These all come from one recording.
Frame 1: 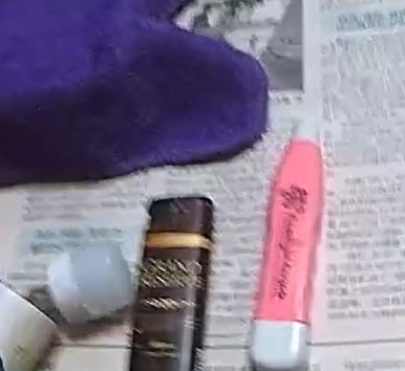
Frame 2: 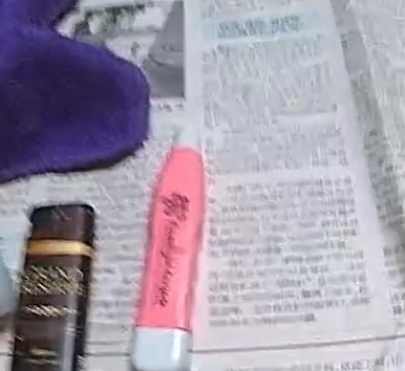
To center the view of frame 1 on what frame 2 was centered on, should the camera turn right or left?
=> Right.
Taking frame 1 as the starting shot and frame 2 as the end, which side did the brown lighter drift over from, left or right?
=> Right.
